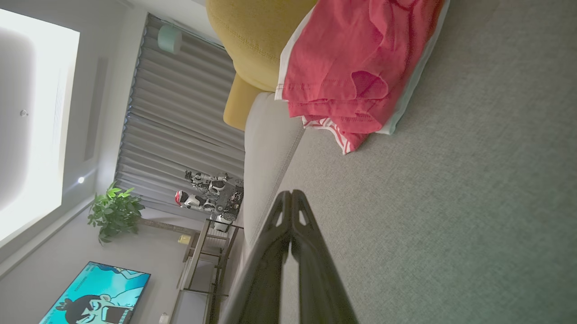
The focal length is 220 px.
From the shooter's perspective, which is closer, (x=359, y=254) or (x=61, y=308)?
(x=359, y=254)

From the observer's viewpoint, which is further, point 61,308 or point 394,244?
point 61,308

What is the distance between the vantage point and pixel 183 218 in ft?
13.37

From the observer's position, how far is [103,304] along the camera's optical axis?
88.94 inches

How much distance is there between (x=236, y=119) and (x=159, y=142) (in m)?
1.66

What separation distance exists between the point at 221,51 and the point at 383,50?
3793mm

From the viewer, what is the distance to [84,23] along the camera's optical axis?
94.08 inches

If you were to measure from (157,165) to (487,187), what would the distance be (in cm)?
438.8

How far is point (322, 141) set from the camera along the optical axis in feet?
1.06

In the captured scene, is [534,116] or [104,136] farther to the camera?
[104,136]

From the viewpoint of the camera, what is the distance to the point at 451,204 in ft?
0.45

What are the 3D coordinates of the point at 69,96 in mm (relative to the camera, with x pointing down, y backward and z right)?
(-976, -2480, -2568)

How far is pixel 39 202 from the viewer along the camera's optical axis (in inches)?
101.53

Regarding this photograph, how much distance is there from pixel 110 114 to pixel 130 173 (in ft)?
3.29

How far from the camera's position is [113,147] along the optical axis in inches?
139.12

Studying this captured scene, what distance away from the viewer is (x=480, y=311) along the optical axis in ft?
0.36

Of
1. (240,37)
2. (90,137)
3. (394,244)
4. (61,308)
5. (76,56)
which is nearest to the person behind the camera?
(394,244)

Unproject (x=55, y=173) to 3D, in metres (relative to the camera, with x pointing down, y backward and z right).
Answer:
(-0.075, -2.679, -2.948)

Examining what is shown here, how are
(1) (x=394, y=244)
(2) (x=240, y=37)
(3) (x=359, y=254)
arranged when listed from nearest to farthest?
(1) (x=394, y=244), (3) (x=359, y=254), (2) (x=240, y=37)

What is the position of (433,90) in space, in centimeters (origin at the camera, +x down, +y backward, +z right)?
(-7.0, -17.0, 11.3)

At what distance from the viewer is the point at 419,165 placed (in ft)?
0.54

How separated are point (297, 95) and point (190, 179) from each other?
375.3cm

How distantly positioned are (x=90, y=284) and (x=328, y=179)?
3301 millimetres
